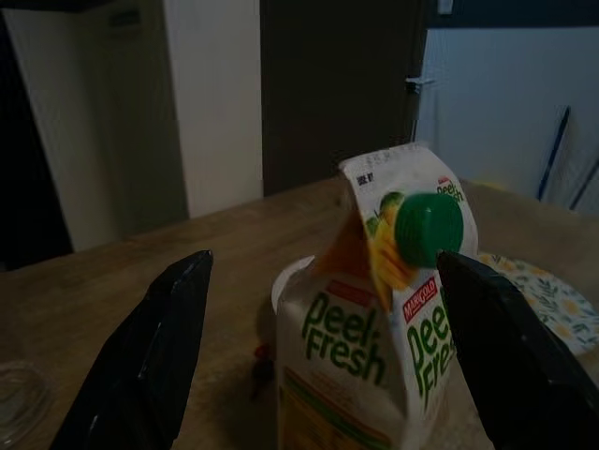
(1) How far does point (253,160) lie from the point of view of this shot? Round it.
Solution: ~64 cm.
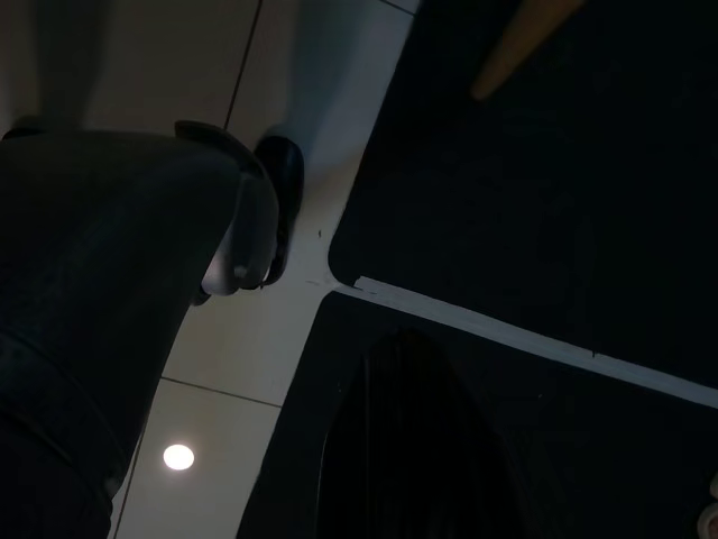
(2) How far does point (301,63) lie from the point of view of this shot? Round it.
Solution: ~56 cm.
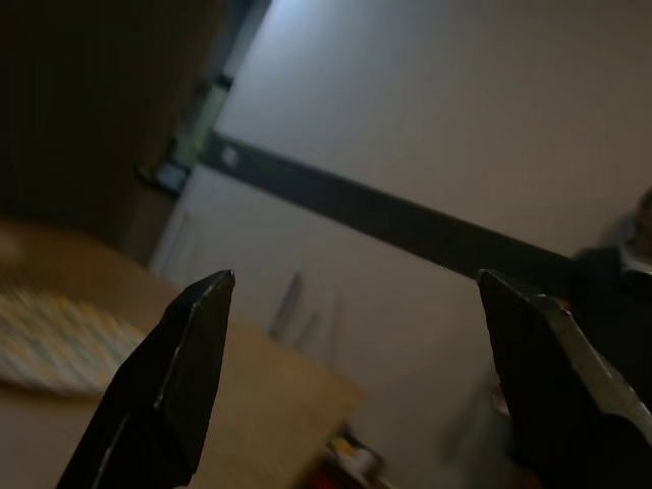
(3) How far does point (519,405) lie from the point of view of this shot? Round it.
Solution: ~8 cm.
